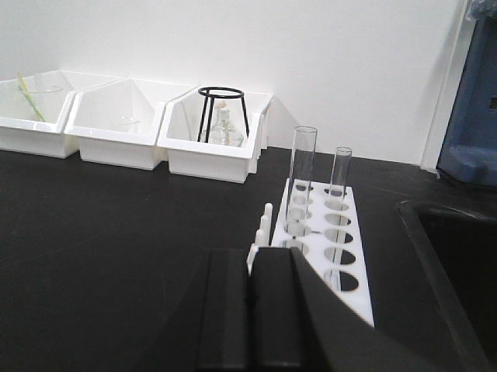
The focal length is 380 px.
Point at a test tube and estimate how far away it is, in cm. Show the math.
Location: (304, 135)
Endpoints: (293, 236), (306, 126)
Size in pixels = sqrt((306 - 293)**2 + (236 - 126)**2) = 111 px
True size ~ 9.0 cm
Depth = focal length * true size / size in pixels = 380 * 9.0 / 111 = 30.8 cm
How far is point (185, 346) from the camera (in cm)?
7.3
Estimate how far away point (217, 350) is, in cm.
7.2
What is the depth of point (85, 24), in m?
0.796
